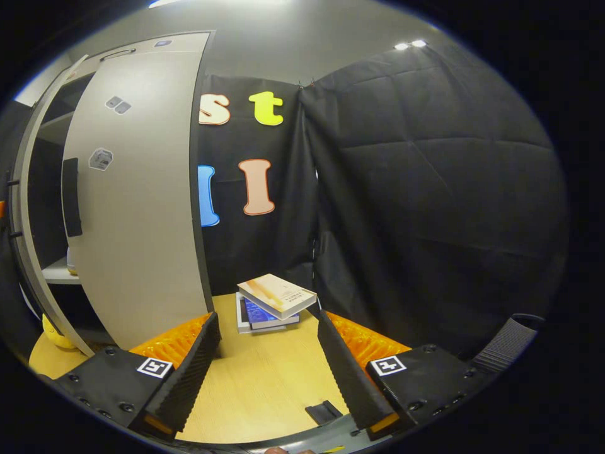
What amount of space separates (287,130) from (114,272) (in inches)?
42.18

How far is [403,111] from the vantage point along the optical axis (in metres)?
0.57

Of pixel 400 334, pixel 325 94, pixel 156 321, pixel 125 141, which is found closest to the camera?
pixel 125 141

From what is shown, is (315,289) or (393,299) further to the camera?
(315,289)

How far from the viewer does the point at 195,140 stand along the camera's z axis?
29.2 cm

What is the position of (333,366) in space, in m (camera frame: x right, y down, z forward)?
(0.024, 0.096, 0.094)

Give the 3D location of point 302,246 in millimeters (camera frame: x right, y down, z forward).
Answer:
(3, 111, 1012)

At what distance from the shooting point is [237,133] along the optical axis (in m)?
0.82

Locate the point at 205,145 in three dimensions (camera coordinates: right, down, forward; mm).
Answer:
(-397, -401, 716)

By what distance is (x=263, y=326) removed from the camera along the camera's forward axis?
1.812 ft

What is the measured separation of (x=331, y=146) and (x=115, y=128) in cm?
87.1

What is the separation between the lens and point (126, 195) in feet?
0.74

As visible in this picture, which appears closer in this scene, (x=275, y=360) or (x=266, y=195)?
(x=275, y=360)

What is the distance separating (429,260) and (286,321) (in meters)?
0.54

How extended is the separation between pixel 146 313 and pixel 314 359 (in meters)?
0.46

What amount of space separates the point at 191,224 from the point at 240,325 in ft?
1.42

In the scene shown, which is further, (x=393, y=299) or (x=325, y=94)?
(x=325, y=94)

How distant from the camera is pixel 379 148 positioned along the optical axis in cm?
69.0

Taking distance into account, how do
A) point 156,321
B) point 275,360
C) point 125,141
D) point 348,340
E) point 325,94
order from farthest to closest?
point 325,94
point 275,360
point 156,321
point 125,141
point 348,340

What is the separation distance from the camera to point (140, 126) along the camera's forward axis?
212 mm

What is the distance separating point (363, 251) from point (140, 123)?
0.88m

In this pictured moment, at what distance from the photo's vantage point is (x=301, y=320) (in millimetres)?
638

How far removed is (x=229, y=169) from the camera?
79.6 centimetres
